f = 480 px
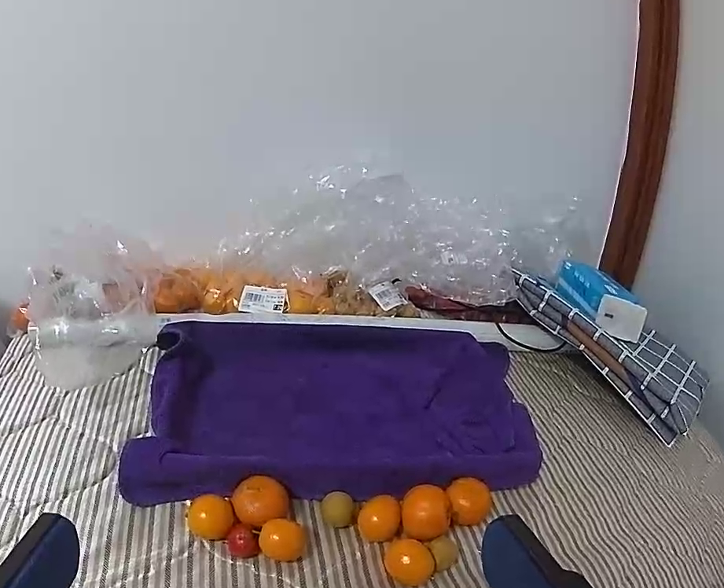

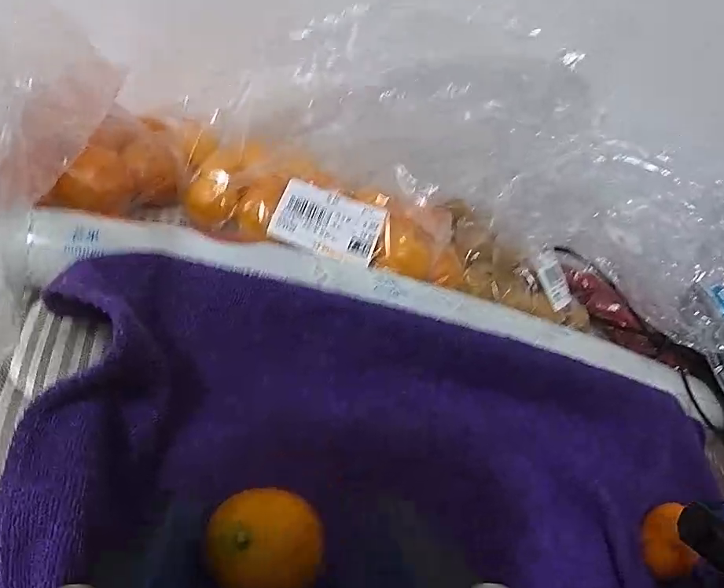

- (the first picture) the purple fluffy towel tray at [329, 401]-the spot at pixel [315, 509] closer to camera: The spot at pixel [315, 509].
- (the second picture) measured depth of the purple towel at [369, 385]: 198 mm.
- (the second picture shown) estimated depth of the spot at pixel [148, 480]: 126 mm.
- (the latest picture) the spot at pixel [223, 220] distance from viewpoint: 246 mm.
